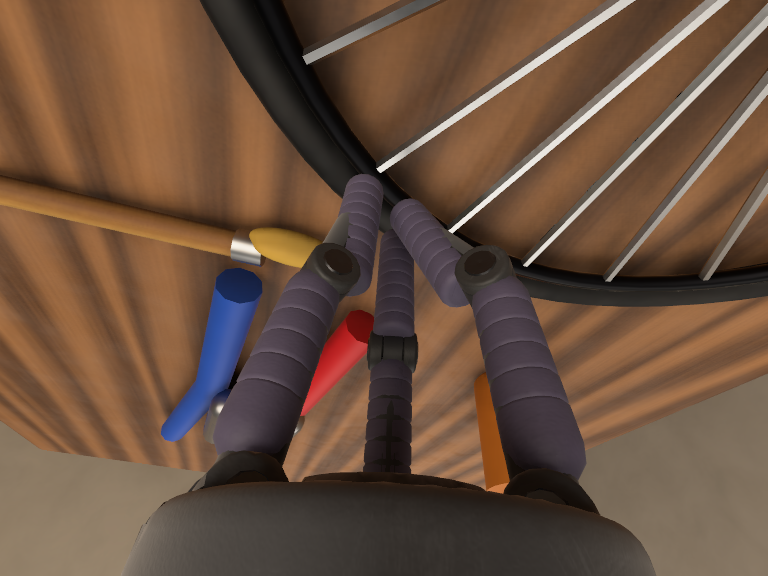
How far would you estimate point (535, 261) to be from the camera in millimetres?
221

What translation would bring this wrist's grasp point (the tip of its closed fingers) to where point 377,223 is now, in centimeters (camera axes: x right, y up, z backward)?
(-0.8, -0.1, 1.5)

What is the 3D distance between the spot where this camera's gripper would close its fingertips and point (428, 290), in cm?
12.4

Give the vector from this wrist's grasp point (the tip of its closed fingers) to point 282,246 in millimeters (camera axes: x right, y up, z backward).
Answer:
(-64, 2, -73)

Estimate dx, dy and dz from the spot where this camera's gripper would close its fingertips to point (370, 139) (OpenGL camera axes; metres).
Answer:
(-0.012, 0.050, -0.041)

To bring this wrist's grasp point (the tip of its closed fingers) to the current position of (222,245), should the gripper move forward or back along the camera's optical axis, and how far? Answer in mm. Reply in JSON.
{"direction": "forward", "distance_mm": 77}

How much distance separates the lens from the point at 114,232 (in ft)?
0.733

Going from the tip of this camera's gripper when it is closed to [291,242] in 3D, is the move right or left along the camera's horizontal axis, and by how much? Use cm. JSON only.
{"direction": "left", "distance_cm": 5.9}

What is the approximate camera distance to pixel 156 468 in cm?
189.2

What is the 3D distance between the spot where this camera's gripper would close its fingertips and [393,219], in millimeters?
5

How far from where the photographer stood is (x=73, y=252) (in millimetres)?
239

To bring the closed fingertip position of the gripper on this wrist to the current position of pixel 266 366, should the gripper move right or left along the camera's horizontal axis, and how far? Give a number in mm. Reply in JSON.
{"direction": "left", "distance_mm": 28}

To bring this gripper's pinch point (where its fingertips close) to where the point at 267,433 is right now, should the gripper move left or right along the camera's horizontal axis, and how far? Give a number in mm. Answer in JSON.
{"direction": "left", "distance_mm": 25}

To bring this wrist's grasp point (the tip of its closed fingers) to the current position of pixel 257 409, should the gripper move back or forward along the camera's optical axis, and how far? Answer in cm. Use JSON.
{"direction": "back", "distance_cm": 6.8}

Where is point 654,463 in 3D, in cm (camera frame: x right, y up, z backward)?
(130.2, -84.5, -169.1)

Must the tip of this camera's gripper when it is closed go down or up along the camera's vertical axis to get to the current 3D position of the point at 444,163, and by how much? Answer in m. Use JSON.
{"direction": "up", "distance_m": 0.040}

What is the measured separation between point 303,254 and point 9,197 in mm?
158

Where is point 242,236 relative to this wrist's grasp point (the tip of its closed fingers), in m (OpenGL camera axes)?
(-0.088, 0.008, -0.077)

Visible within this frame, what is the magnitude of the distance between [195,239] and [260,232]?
3.7cm
